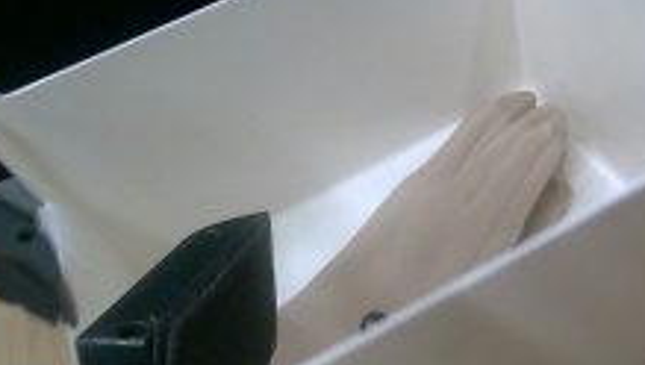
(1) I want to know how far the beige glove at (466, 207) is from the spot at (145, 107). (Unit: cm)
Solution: About 16.9cm apart.
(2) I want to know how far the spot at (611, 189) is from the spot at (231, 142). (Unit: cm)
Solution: About 21.4cm apart.
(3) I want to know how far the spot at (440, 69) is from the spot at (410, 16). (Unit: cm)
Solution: About 4.2cm apart.
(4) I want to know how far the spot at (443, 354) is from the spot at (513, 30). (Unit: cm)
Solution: About 26.1cm apart.
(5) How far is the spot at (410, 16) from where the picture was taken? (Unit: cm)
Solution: The depth is 36.2cm.
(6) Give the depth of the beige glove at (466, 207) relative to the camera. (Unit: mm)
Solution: Somewhere near 324mm.
